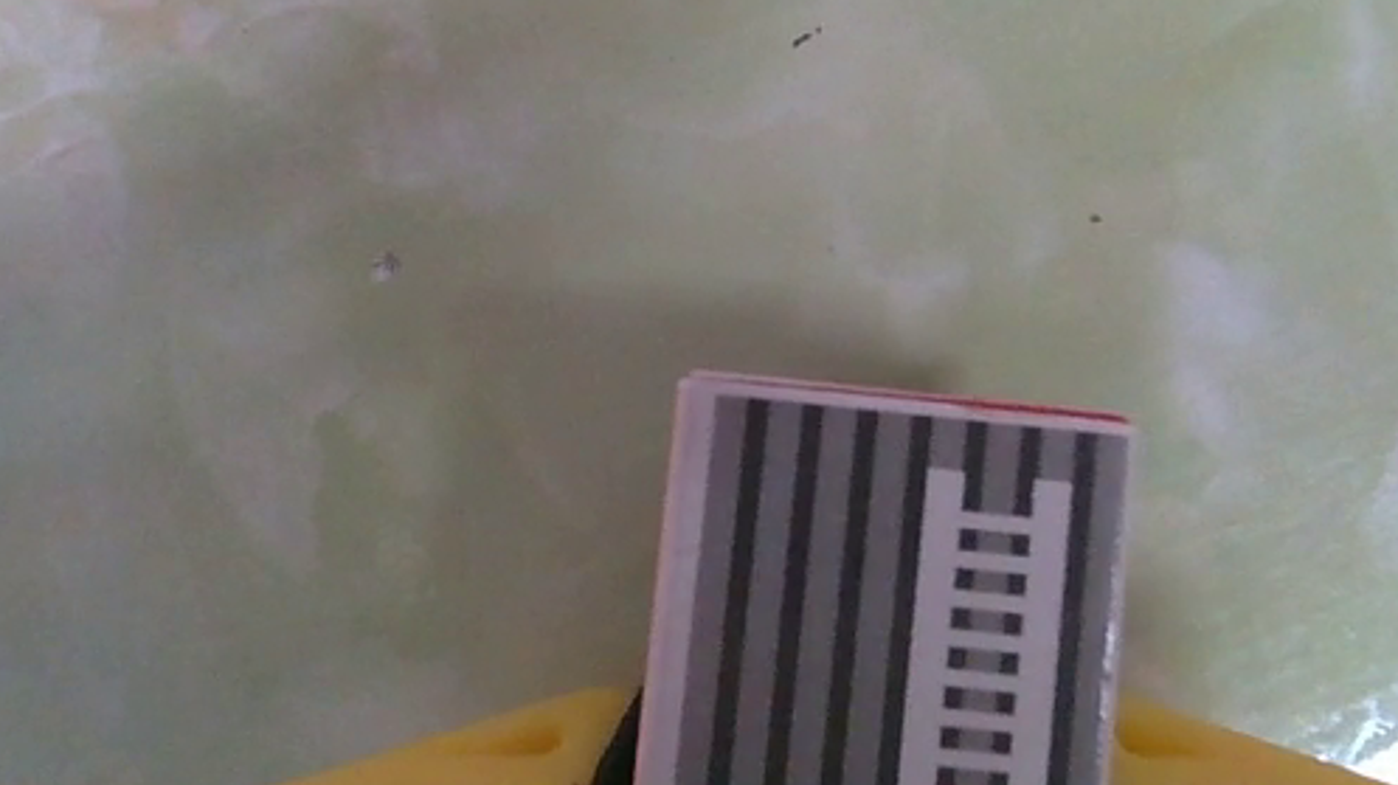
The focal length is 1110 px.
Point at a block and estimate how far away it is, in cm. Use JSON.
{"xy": [884, 654], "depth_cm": 6.4}
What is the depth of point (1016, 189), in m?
0.099
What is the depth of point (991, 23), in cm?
10.1
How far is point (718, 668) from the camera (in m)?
0.064
